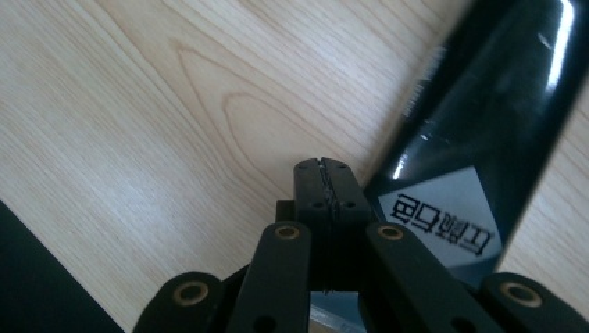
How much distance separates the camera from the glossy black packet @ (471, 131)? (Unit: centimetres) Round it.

Somewhere near 8 cm.

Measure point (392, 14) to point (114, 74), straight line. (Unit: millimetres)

That's roughly 113 mm.

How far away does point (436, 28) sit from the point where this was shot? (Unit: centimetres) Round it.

Maybe 11 cm.

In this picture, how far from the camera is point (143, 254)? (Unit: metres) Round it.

Roughly 0.12 m from the viewpoint.

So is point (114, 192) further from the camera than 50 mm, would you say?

yes

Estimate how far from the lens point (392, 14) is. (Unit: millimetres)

114 mm, roughly.

